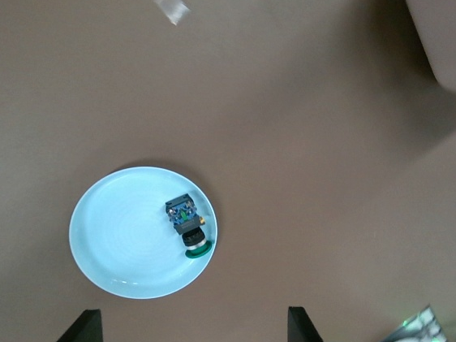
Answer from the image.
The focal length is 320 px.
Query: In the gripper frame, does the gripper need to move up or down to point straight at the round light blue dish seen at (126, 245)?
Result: It's down.
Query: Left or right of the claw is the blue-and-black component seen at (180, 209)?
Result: Easy: left.
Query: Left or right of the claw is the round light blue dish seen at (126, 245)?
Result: Easy: left.
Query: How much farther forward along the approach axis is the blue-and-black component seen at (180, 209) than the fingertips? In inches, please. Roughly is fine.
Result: 9 in ahead.
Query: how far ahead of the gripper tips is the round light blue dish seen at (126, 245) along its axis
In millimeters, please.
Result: Still 252 mm.
